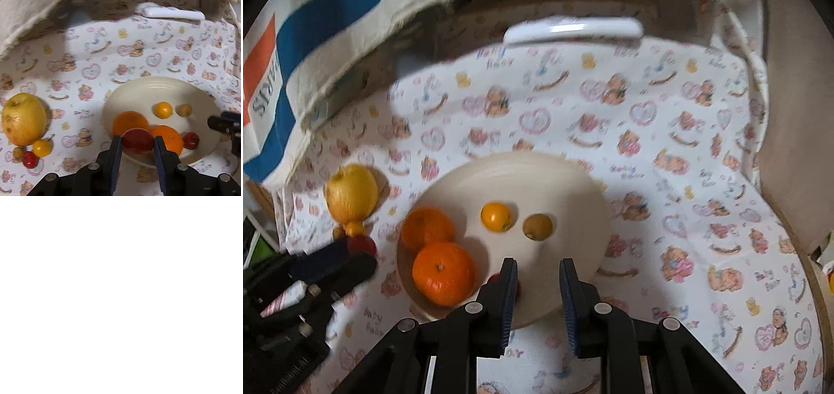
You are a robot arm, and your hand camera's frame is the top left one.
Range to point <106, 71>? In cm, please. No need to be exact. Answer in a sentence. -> In this image, the depth of point <106, 71> is roughly 28 cm.
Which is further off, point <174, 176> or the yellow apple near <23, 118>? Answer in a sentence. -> Of the pair point <174, 176> and the yellow apple near <23, 118>, the one farther out is the yellow apple near <23, 118>.
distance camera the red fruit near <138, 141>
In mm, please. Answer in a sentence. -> The camera sees the red fruit near <138, 141> at a depth of 116 mm.
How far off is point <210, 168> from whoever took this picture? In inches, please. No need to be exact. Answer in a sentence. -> Seen from the camera, point <210, 168> lies at a depth of 6 in.
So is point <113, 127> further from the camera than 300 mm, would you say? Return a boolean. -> false
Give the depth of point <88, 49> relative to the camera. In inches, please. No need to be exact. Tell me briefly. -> The range from the camera to point <88, 49> is 9 in.
